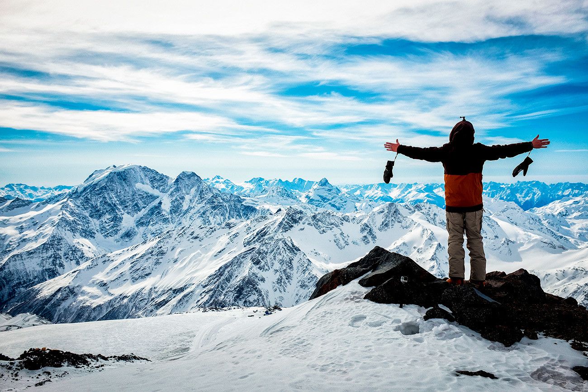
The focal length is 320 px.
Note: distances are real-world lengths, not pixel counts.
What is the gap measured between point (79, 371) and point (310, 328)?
9.54m

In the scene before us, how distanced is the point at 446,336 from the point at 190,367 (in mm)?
7658

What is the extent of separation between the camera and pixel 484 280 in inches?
466

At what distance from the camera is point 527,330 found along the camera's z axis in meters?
9.22

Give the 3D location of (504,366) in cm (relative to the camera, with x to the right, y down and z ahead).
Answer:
(493, 401, 756)

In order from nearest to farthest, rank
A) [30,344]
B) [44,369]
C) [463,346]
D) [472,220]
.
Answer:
1. [463,346]
2. [472,220]
3. [44,369]
4. [30,344]

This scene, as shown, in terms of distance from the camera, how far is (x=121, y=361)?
51.9 feet

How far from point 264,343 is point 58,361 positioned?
9.08m

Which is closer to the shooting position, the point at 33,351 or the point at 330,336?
the point at 330,336

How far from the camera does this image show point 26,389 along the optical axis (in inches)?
408

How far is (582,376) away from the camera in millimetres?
7055

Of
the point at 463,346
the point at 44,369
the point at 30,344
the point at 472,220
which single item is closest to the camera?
the point at 463,346

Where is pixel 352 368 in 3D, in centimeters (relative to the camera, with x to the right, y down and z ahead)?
(142, 422, 789)

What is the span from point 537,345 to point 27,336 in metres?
32.1

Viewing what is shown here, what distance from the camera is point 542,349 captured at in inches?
330

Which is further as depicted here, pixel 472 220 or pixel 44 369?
pixel 44 369

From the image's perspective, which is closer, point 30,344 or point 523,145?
point 523,145

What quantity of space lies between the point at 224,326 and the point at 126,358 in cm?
782

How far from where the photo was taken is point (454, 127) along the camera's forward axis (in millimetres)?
10539

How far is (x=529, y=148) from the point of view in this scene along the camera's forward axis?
9828mm

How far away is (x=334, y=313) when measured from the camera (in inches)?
500

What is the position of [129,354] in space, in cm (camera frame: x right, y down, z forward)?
(-994, 957, 1947)

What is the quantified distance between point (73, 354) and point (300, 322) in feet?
34.2
